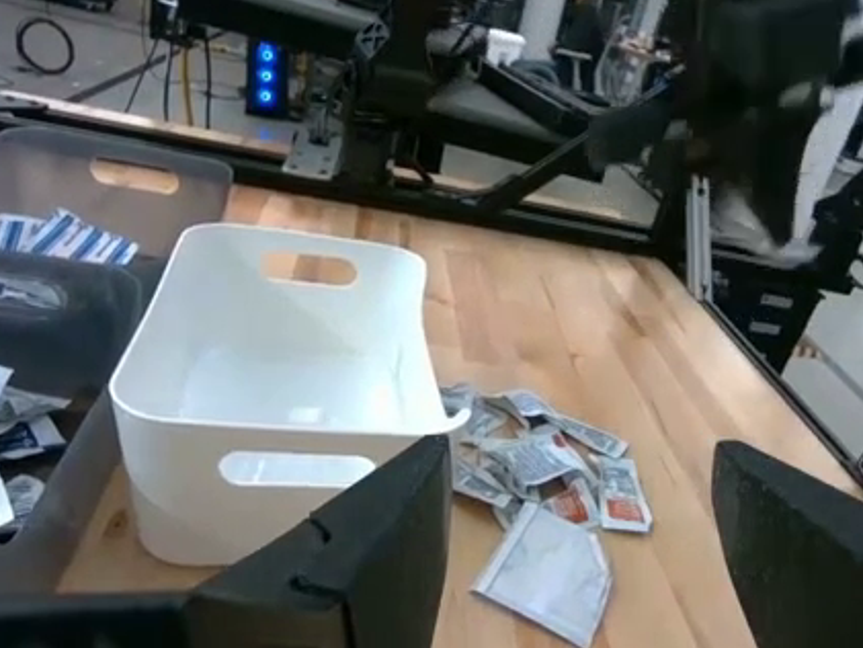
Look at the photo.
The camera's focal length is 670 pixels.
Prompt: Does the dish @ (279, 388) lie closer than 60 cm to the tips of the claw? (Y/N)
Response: Y

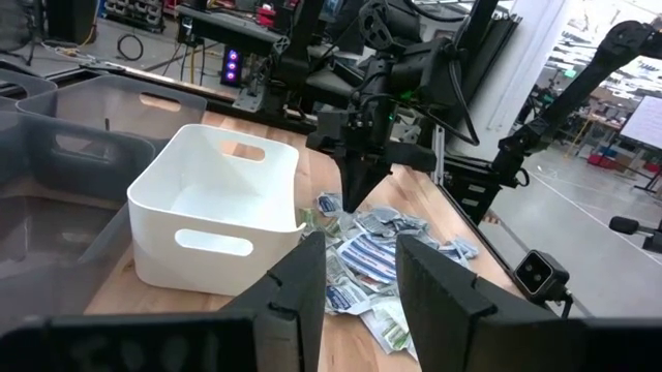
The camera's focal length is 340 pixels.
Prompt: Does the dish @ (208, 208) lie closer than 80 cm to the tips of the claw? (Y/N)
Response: Y

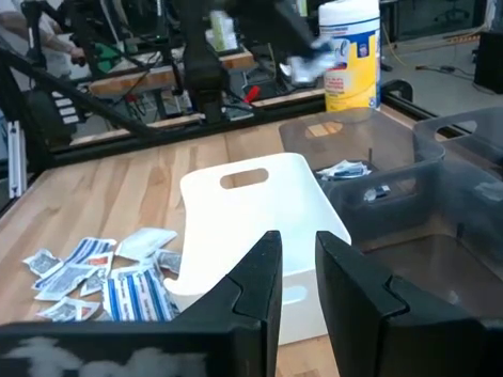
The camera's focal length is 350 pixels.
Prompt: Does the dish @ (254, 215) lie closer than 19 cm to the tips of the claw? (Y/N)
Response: N

